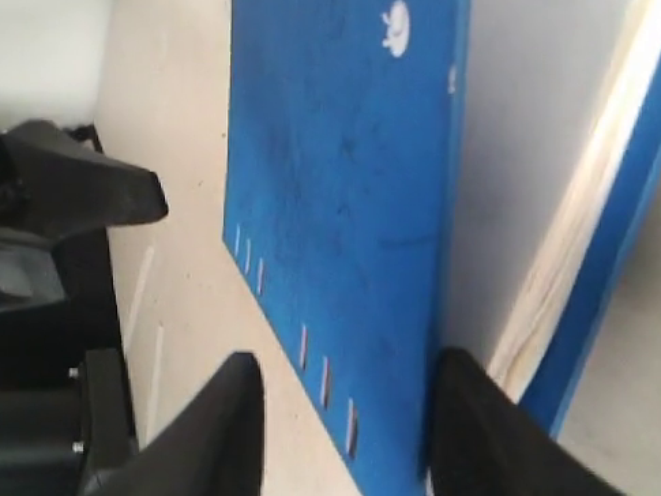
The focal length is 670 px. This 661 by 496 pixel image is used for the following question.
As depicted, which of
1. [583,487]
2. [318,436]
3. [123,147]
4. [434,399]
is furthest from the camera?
[123,147]

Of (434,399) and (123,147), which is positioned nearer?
(434,399)

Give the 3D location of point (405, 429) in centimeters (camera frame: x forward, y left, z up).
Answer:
(11.3, -1.2, -3.0)

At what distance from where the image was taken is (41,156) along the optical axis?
25.3 centimetres

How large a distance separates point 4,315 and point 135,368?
12.9cm

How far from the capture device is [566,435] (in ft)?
0.498

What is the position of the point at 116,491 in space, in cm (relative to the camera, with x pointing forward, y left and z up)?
(7.6, 2.3, -2.7)

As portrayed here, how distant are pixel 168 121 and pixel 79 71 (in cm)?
35.8

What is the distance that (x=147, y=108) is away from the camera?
56.6 cm

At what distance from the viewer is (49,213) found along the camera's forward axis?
25.4cm

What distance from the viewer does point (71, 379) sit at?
523mm

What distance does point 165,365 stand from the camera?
44.4 cm

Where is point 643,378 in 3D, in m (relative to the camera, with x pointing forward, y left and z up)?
(0.135, -0.063, -0.026)

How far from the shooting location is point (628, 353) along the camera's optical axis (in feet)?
0.456

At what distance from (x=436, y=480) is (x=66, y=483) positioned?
465 millimetres

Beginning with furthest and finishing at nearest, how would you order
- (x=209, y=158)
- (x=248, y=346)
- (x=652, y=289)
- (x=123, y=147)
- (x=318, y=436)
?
1. (x=123, y=147)
2. (x=209, y=158)
3. (x=248, y=346)
4. (x=318, y=436)
5. (x=652, y=289)

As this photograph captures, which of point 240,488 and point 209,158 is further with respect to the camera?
point 209,158

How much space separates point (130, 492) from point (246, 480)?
0.88 inches

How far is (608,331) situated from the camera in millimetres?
144

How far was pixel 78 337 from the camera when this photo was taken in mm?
562

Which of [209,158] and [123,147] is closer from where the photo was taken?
[209,158]

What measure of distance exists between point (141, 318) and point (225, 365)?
16.85 inches
